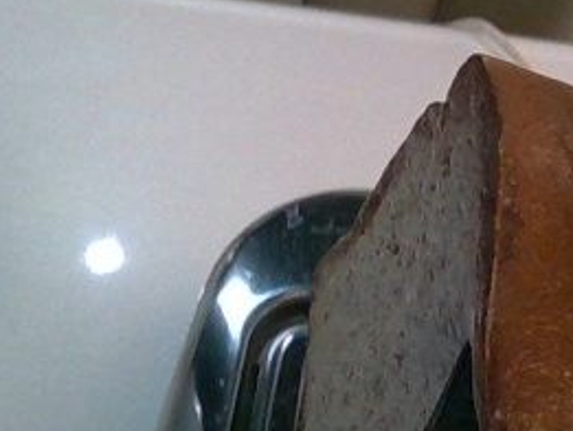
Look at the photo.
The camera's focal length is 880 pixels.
Let me know the depth of pixel [380, 278]. Use a full sentence.
The estimated depth of pixel [380, 278] from the camera is 142 mm.
Let me know the depth of the silver toaster seen at [244, 344]. Use a full sentence.
The estimated depth of the silver toaster seen at [244, 344] from the camera is 231 mm.
Let me know the depth of the bread seen at [519, 278]. Use a full sentence.
The estimated depth of the bread seen at [519, 278] from the camera is 81 mm.
Let me know the depth of pixel [266, 311]. Use a full sentence.
The estimated depth of pixel [266, 311] from the camera is 235 mm.
Let me know the depth of pixel [290, 282]. Use a full sentence.
The estimated depth of pixel [290, 282] from the camera is 238 mm.
Let me know the depth of pixel [411, 82]. Use a full sentence.
The estimated depth of pixel [411, 82] from the camera is 557 mm.
